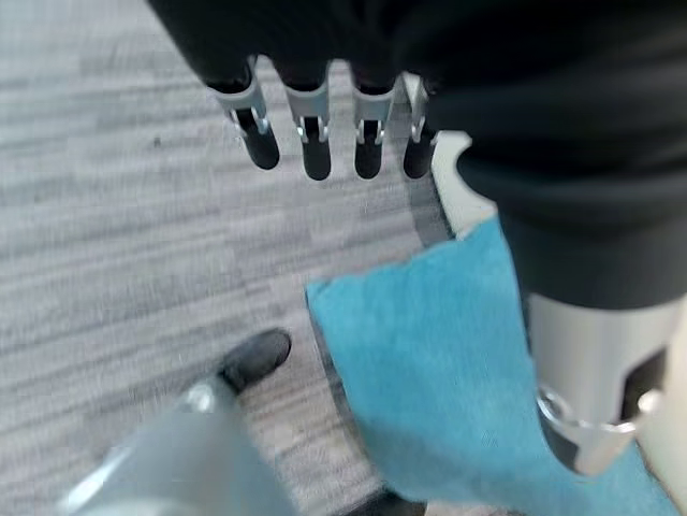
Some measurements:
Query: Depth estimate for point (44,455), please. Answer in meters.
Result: Approx. 0.464 meters
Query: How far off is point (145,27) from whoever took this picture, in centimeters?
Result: Approx. 59.3 centimeters
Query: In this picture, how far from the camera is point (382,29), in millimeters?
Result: Approx. 57 millimeters
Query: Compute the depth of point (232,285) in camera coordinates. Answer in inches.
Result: Approx. 21.7 inches
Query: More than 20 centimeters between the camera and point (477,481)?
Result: Yes
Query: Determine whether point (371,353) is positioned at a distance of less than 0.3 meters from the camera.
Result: No
